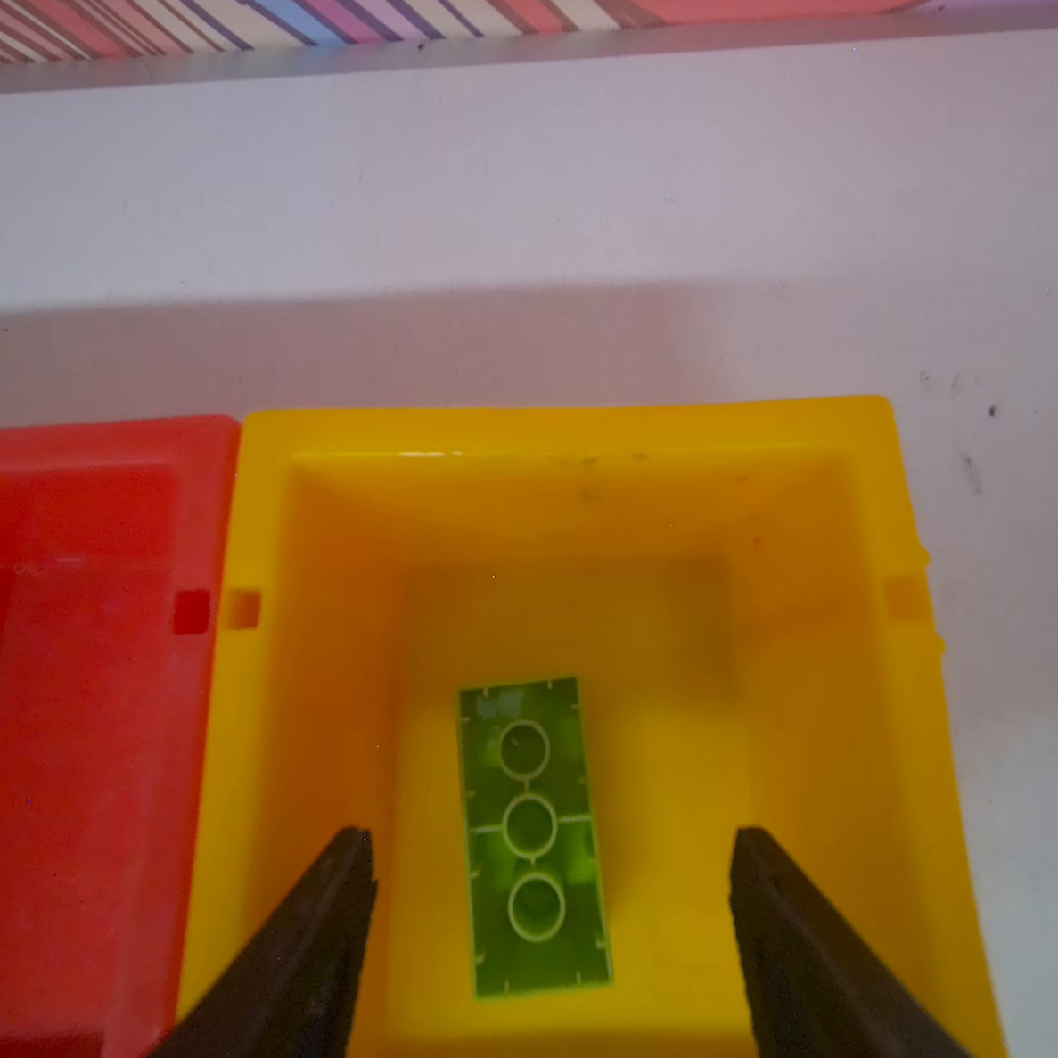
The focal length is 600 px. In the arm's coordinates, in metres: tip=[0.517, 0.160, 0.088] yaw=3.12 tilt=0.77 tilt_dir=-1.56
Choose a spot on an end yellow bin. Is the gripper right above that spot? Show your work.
End yellow bin: pixel (916, 729)
Going straight down, the gripper lands at: (561, 820)
Gap right in the image ~ 0.058 m
Gap up in the image ~ 0.019 m
Image right, in the arm's axes = (cos(yaw), sin(yaw)) = (cos(3.12), sin(3.12)) = (-1.000, 0.022)
Image up, in the arm's axes = (-sin(yaw), cos(yaw)) = (-0.022, -1.000)
Move = gap right * image right + gap up * image up = 0.058 * (-1.000, 0.022) + 0.019 * (-0.022, -1.000) = (-0.058, -0.018) m
New position = tip + move = (0.517, 0.160) + (-0.058, -0.018) = (0.459, 0.142) m
Length of the move = sqrt((-0.058)**2 + (-0.018)**2) = 0.061 m
Lined up (within 0.02 m)? 0.061 >= 0.02, so no
